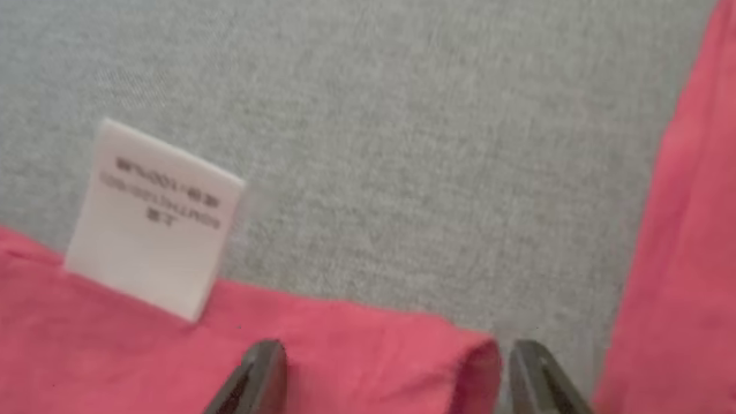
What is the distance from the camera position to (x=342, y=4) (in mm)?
173

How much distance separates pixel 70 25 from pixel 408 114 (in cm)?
10.2

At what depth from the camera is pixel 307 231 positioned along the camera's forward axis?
0.419ft

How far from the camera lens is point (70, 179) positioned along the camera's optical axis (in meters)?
0.140

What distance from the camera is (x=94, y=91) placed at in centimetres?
15.7

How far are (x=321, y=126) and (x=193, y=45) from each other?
47mm

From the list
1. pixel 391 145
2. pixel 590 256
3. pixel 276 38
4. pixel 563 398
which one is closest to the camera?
pixel 563 398

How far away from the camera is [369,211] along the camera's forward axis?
0.427 ft

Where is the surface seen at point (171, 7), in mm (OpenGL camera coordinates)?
(-56, 56, -176)

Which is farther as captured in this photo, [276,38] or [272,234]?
[276,38]

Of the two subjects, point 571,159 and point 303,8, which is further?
point 303,8

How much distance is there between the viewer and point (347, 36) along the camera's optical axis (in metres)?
0.164

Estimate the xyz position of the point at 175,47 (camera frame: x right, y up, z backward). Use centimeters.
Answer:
(-5.2, 4.2, -16.5)

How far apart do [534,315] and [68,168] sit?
113 mm

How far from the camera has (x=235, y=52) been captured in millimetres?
163

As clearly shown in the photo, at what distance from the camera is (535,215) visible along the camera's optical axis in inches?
4.86

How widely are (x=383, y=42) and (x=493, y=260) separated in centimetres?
7.3
